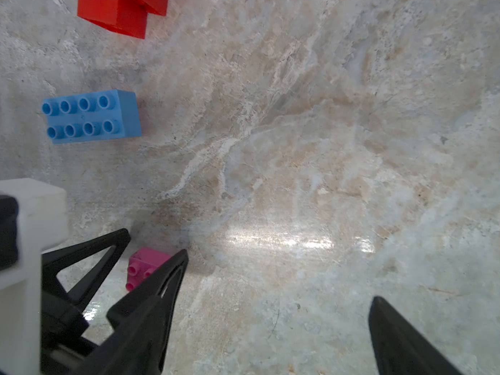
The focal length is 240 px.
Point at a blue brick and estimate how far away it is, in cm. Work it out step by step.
Location: (102, 114)
Opposite edges: (47, 122), (138, 111)
Apparent size = √((138 - 47)² + (122 - 111)²) = 92 px
Actual size ≈ 6.7 cm
Distance = focal length · actual size / apparent size = 240 · 6.7 / 92 = 17.5 cm
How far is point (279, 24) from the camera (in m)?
0.182
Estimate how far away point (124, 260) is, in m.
0.241
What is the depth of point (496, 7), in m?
0.158
